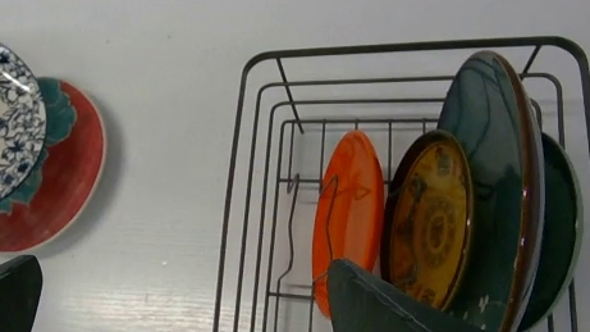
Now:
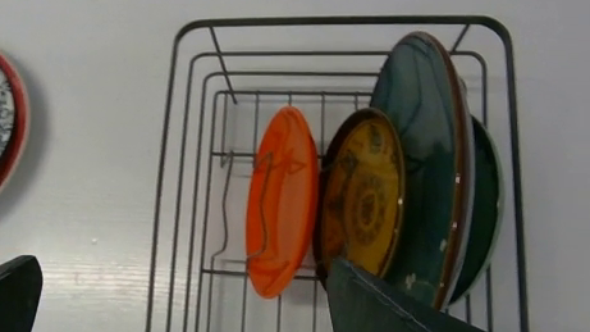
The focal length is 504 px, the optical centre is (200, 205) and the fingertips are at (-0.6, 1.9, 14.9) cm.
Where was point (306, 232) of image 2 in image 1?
[371, 255]
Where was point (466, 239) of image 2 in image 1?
[537, 255]
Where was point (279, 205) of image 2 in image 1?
[346, 230]
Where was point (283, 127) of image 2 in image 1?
[348, 150]
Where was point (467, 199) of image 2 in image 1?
[537, 216]
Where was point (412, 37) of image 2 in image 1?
[479, 61]
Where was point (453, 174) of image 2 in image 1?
[521, 190]
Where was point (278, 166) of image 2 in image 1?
[344, 191]
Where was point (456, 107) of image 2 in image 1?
[522, 121]
